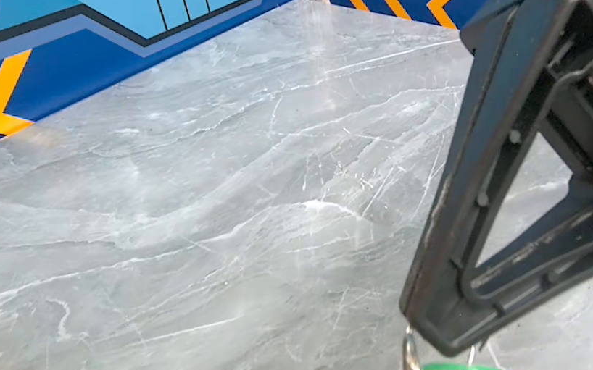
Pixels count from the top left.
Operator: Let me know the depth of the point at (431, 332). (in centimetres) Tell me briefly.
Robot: The camera sees the point at (431, 332) at a depth of 11.0 centimetres.
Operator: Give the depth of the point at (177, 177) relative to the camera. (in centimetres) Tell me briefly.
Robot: Seen from the camera, the point at (177, 177) lies at a depth of 47.4 centimetres.
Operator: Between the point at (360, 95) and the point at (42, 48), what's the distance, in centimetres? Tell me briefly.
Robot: distance from the point at (360, 95) to the point at (42, 48) is roughly 35.1 centimetres
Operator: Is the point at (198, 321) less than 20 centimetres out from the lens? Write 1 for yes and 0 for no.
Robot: 0
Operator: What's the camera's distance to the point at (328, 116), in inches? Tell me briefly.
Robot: Along the camera's viewing axis, the point at (328, 116) is 20.2 inches out.
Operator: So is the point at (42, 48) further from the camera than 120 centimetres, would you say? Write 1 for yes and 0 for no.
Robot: 0
